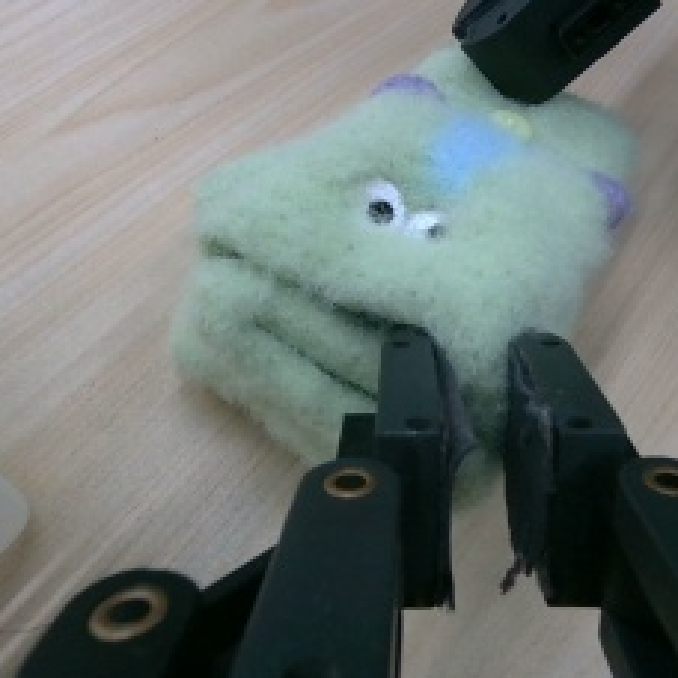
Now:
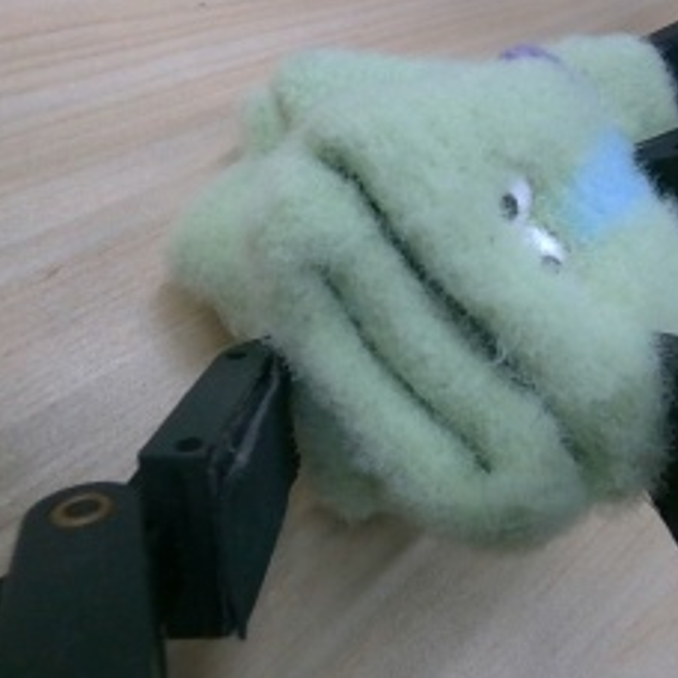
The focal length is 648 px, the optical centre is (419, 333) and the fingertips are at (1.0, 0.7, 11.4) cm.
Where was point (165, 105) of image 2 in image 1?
[145, 228]
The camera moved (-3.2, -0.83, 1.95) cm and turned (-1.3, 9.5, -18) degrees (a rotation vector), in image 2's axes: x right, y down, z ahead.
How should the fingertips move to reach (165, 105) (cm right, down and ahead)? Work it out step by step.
In image 1: (145, 228)
Lens distortion: small
Without the rotation = (145, 228) rotated by (1.3, -9.5, 18) degrees = (62, 99)
Parallax in x = 62 - 165 = -103 px
Pixels from centre = 62 - 419 = -357 px
Depth = (focal length × move right - pixels from centre × move ahead) / parallax = (648 × (-3.2) - (-357) × 1.95) / (-103) = (-2073.6 - (-696.15)) / (-103) = -1377.45 / (-103) = 13.4 cm
Right of the camera = (x - centre x) × depth / focal length = (165 - 419) × 13.4 / 648 = -5.3 cm
Down from the camera = (y - centre y) × depth / focal length = (105 - 333) × 13.4 / 648 = -4.7 cm
Offset = (right, down, depth) - fingertips = (-5.3, -4.7, 13.4) - (1.0, 0.7, 11.4) = (-6.3, -5.4, 2.0) cm
If I closed now, would that point be between the fingertips? no
